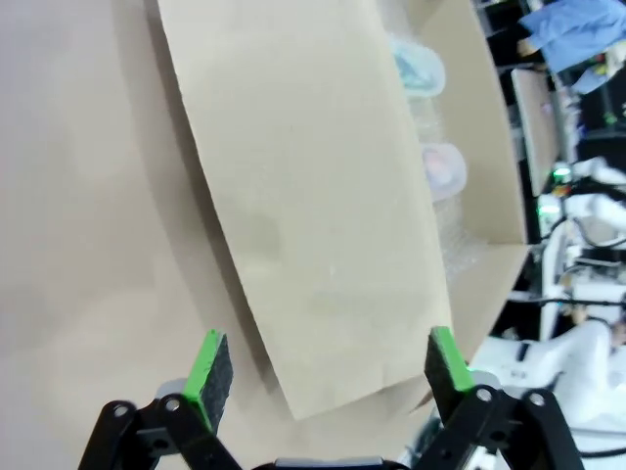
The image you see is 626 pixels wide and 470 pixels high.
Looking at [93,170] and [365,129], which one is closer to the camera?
[93,170]

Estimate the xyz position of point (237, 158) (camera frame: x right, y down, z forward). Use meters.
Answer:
(-0.042, -0.046, 0.192)

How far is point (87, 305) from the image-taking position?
16.7 cm

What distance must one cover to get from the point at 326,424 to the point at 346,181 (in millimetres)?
223

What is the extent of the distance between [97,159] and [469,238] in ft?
1.45

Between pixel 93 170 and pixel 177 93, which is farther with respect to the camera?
pixel 177 93

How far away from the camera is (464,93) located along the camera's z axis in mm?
401

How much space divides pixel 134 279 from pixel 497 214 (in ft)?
1.42

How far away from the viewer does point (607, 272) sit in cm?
331.4

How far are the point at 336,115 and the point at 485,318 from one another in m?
0.23

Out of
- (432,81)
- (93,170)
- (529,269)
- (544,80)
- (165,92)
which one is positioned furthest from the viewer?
(544,80)

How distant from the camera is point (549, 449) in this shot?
66 mm

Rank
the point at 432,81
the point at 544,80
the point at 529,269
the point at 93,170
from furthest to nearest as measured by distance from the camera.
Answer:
1. the point at 544,80
2. the point at 529,269
3. the point at 432,81
4. the point at 93,170

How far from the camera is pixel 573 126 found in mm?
3065

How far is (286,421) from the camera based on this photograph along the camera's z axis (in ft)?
0.87

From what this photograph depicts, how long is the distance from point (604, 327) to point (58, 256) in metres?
0.97

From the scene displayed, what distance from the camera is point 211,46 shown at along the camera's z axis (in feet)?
0.58

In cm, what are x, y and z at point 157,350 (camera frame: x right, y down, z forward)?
(-9.4, 6.7, 19.6)

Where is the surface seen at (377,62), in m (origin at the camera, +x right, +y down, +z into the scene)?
(0.040, -0.110, 0.197)

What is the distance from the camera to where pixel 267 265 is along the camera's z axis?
20.7 centimetres

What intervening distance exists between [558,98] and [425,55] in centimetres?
373.2

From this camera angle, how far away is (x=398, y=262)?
0.22 meters

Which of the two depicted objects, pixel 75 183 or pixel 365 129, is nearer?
pixel 75 183
